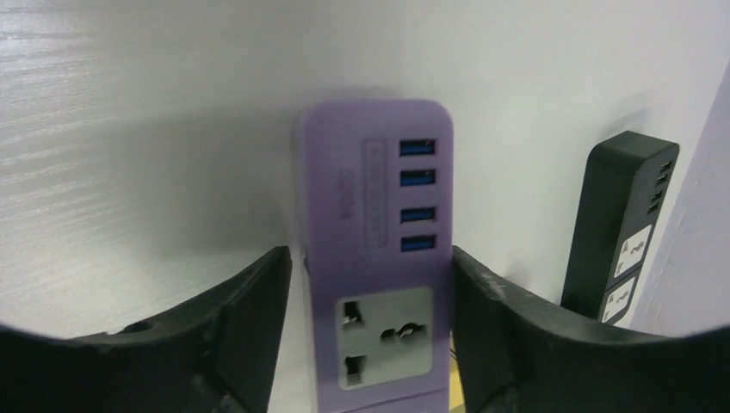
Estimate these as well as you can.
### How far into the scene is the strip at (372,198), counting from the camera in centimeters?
11.1

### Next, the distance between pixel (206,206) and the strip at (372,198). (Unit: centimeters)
5.9

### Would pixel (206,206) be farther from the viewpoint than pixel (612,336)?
Yes.

